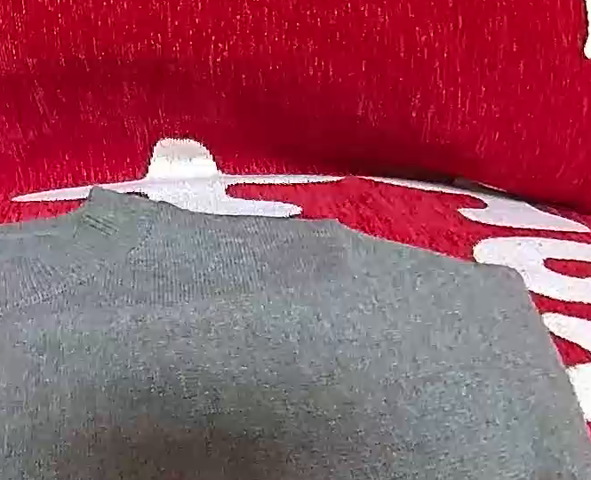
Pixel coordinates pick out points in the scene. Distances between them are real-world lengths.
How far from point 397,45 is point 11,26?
0.625 feet

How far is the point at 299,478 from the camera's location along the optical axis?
0.12 metres

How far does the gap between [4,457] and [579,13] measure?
1.135 feet

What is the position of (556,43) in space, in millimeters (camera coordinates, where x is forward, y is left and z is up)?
(274, -149, 121)

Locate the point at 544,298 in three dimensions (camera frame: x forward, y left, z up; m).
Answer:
(0.232, -0.114, -0.020)

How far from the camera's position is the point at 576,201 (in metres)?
0.34

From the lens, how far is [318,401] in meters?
0.15

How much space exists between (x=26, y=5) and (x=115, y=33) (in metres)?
0.05

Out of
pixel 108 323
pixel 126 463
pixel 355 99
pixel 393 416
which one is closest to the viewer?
pixel 126 463

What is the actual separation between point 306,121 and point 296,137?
0.046ft

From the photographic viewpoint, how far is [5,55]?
24.6 centimetres

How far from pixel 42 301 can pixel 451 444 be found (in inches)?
5.68

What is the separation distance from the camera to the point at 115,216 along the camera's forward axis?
22.6 cm

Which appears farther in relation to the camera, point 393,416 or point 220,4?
point 220,4

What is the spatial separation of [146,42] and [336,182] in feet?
0.43

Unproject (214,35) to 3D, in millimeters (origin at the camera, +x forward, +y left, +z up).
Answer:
(254, 35, 102)

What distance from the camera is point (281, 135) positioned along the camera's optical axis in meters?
0.30

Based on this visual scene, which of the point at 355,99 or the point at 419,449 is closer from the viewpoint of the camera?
the point at 419,449

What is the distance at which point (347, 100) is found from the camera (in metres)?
0.28

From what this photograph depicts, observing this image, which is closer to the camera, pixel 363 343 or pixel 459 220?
pixel 363 343

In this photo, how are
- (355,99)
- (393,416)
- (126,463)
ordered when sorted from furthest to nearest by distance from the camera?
(355,99), (393,416), (126,463)

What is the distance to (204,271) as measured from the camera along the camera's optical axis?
0.649ft

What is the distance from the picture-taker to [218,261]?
0.20 m
